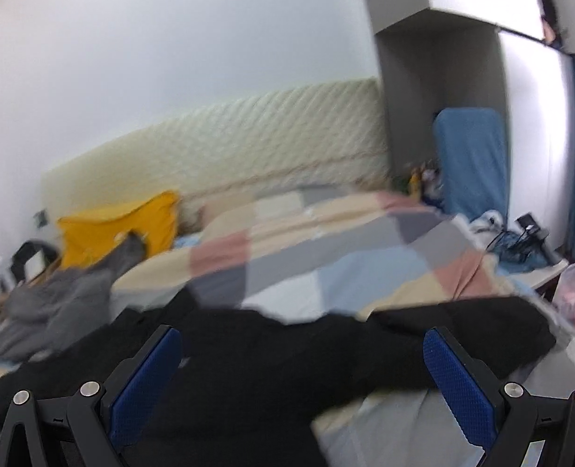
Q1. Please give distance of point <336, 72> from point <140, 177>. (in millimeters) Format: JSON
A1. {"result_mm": 983}

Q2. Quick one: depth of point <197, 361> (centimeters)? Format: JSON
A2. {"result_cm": 43}

